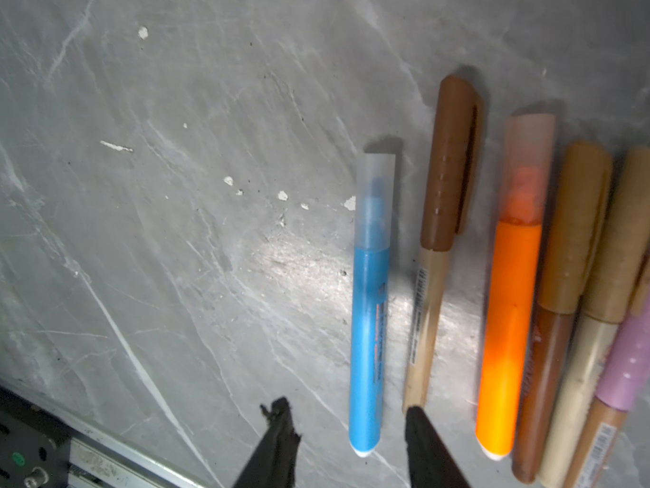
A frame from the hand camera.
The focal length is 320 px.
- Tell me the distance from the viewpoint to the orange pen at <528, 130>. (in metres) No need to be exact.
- Somewhere near 0.12m.
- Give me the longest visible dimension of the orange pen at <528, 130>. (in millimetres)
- 134mm or so.
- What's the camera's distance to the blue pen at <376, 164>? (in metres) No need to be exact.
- Roughly 0.13m from the viewpoint.
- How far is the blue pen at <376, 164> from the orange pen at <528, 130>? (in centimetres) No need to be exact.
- It's about 5cm.
